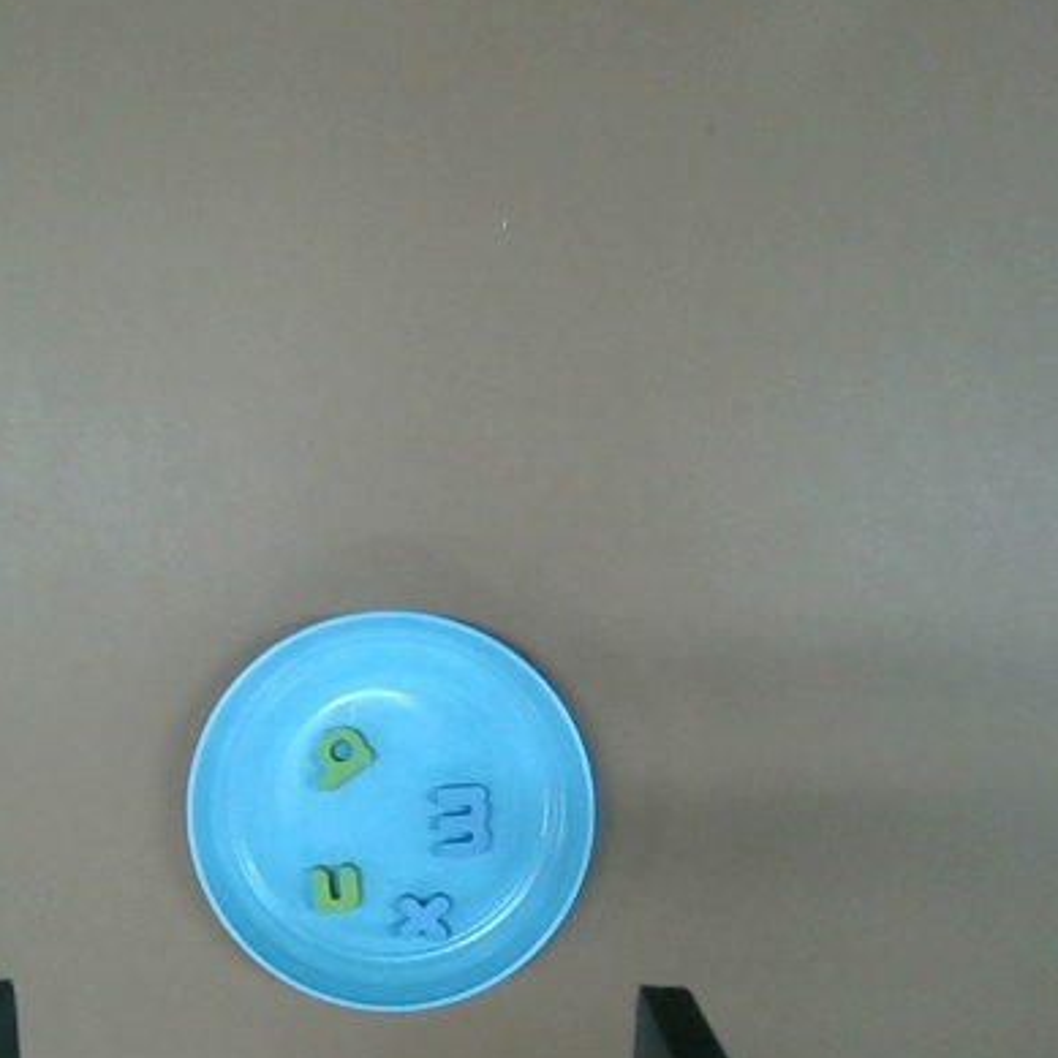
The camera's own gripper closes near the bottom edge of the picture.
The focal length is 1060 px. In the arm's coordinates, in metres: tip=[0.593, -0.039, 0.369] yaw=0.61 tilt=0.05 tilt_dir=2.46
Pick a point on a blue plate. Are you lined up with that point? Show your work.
Blue plate: pixel (393, 787)
Going straight down, the gripper lands at: (384, 742)
Offset right in the picture ≈ 0.003 m
Offset up in the picture ≈ -0.023 m
Picture right, in the arm's axes = (cos(yaw), sin(yaw)) = (cos(0.61), sin(0.61)) = (0.820, 0.573)
Picture up, in the arm's axes = (-sin(yaw), cos(yaw)) = (-0.573, 0.820)
Move = offset right * picture right + offset up * picture up = 0.003 * (0.820, 0.573) + (-0.023) * (-0.573, 0.820) = (0.016, -0.017) m
Goal = tip + move = (0.593, -0.039) + (0.016, -0.017) = (0.609, -0.056) m
Distance to move = sqrt(0.016^2 + (-0.017)^2) = 0.023 m
Lined up (within 0.02 m)? 0.023 >= 0.02, so no
